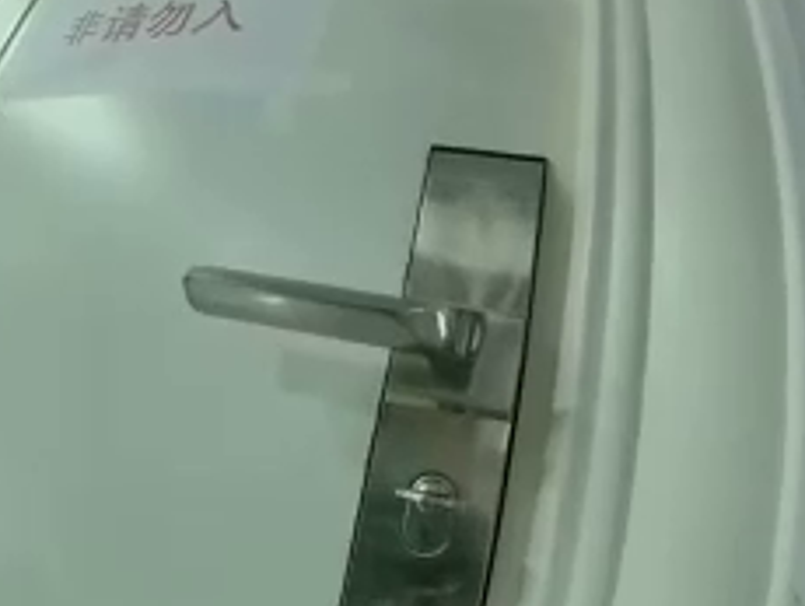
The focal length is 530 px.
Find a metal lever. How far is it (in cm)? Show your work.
Position in the image: (313, 310)
Opposite edges: (183, 285), (481, 345)
Apparent span = √((481 − 183)² + (345 − 285)²) = 304 px
Real span ≈ 13.3 cm
Distance from the camera = focal length × real span ÷ apparent span = 530 × 13.3 ÷ 304 = 23.2 cm
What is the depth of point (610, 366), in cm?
23.1
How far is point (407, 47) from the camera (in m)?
0.331
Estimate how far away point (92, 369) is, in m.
0.302
